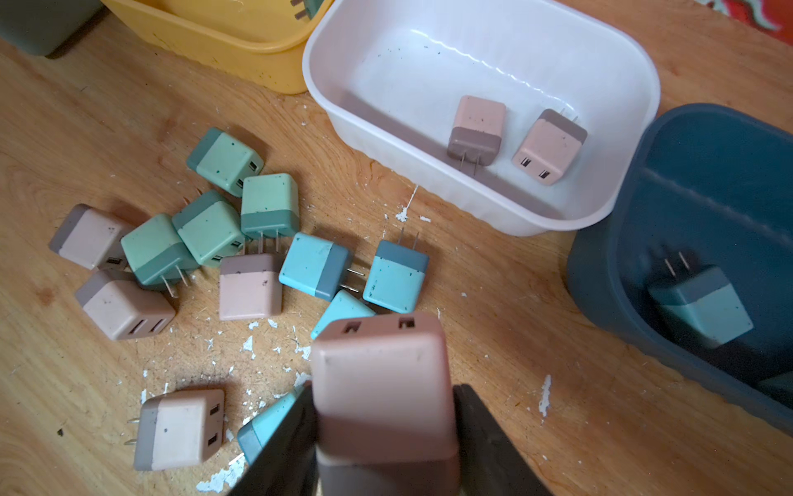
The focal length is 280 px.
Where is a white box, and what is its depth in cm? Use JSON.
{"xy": [481, 55], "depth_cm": 27.6}
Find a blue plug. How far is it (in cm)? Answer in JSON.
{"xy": [703, 304], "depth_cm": 19.7}
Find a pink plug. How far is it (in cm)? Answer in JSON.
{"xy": [377, 364], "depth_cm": 7.6}
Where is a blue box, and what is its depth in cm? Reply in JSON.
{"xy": [709, 172], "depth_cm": 22.3}
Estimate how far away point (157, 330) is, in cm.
22.2
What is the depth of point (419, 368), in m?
0.076
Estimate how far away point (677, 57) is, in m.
0.282
